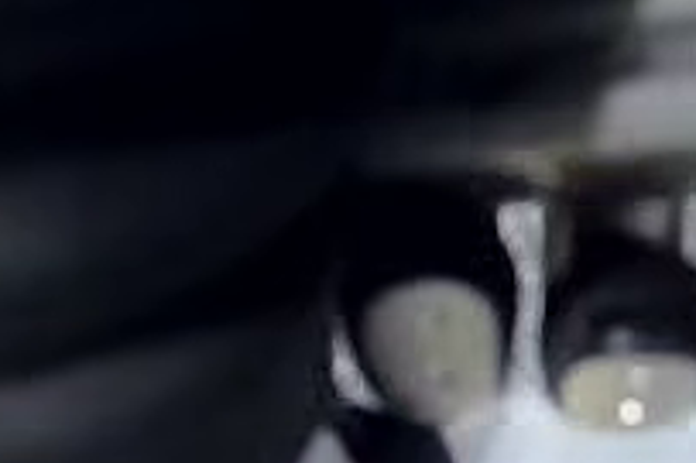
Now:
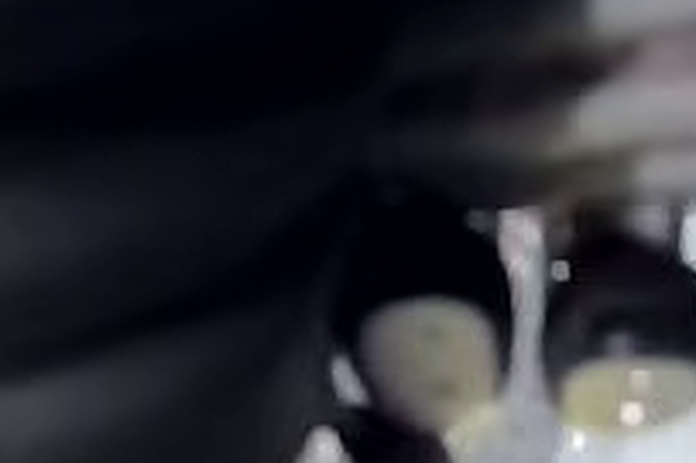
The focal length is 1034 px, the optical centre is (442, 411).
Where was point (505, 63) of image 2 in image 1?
on the gripper
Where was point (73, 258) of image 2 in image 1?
on the gripper
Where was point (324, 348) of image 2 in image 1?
on the gripper
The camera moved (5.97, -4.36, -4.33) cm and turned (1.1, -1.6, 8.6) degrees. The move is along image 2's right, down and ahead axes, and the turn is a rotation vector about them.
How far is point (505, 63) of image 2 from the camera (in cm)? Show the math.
In image 1: it moves with the camera, so can't triangulate
Estimated depth ≈ 6.8 cm
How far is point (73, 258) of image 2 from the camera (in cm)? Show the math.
In image 1: it moves with the camera, so can't triangulate
Estimated depth ≈ 6.0 cm
